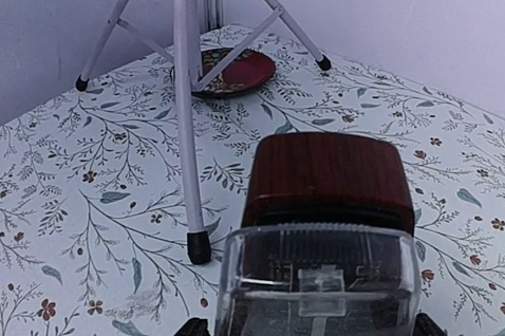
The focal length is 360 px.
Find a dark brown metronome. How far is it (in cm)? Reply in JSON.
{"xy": [326, 180], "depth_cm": 7.8}
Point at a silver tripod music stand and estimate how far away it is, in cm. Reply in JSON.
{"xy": [183, 59], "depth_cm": 27.9}
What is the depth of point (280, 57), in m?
0.606
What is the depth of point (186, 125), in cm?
27.8
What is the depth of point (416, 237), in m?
0.314
